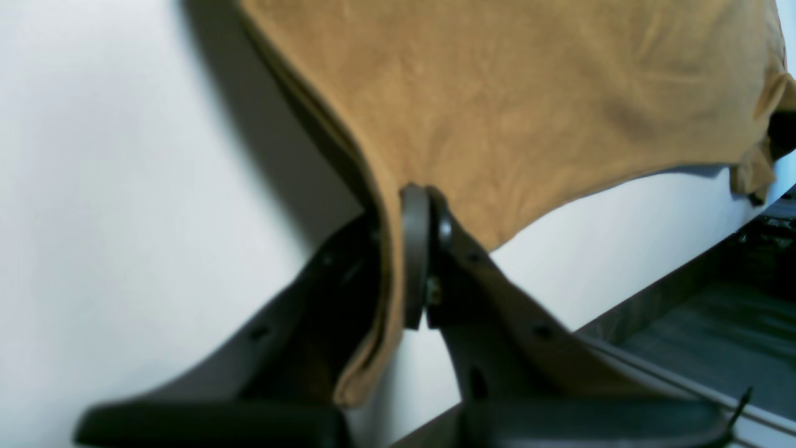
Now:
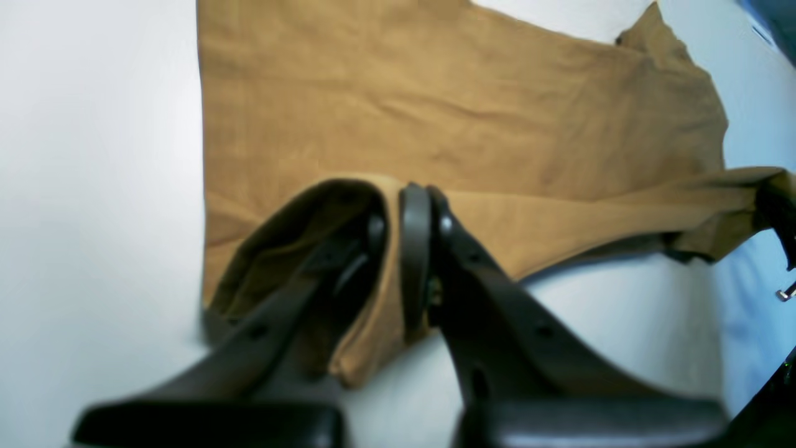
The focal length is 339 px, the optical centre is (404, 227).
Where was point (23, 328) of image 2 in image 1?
out of view
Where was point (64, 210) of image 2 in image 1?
out of view
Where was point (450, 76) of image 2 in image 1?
out of view
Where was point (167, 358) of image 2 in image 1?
out of view
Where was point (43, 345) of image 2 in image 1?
out of view
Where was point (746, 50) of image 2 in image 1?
out of view
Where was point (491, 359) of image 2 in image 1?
on the gripper
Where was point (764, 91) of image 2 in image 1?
out of view
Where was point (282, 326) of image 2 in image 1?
on the gripper
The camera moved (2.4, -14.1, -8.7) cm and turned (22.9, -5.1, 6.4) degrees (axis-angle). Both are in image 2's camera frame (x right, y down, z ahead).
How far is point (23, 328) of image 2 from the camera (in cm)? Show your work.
Same point in image 1: out of view, so can't triangulate
Depth by eye ≈ 14.2 cm
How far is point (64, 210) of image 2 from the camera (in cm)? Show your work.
Same point in image 1: out of view, so can't triangulate
Depth by eye ≈ 15.4 cm
